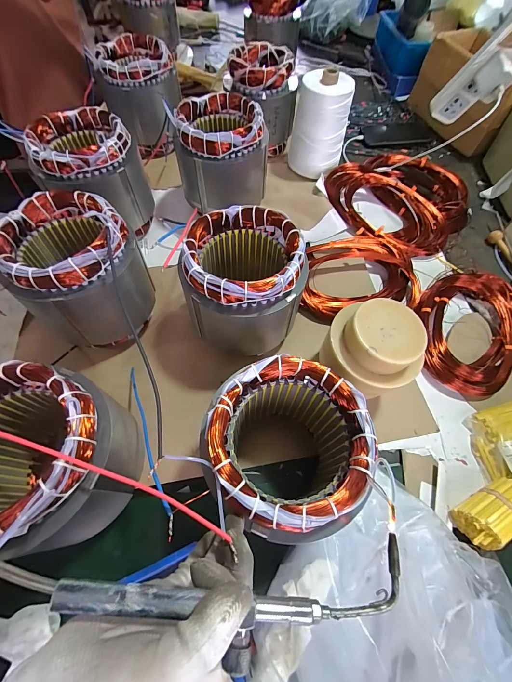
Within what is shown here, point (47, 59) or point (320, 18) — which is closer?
point (47, 59)

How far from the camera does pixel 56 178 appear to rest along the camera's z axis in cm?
43.6

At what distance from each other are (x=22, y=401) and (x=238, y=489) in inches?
9.02

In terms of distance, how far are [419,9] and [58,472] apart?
124.9cm

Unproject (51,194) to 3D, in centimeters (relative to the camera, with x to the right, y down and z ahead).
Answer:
(-25.0, -17.8, 36.3)

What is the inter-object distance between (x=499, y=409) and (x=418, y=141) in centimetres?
67.8

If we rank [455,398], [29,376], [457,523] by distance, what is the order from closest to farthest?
[29,376], [457,523], [455,398]

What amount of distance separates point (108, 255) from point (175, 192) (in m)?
0.396

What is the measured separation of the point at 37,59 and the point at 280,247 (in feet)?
3.257

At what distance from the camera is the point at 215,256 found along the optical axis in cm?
39.6

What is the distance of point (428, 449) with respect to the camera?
393 millimetres

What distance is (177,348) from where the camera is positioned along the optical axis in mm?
454

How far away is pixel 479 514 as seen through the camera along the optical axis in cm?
32.8

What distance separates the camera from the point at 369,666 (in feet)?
0.873

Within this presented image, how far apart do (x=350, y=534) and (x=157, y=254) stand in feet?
1.751

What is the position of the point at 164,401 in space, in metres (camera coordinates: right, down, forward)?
(-0.128, 0.086, 0.418)

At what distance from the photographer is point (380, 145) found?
0.752 m

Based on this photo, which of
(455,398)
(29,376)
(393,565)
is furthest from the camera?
(455,398)

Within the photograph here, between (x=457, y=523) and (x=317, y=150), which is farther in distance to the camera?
(x=317, y=150)

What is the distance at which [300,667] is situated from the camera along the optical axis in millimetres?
275

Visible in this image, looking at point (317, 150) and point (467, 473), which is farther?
point (317, 150)

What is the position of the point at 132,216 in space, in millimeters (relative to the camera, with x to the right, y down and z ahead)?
(-212, -215, 513)

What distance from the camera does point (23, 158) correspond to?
0.964 m
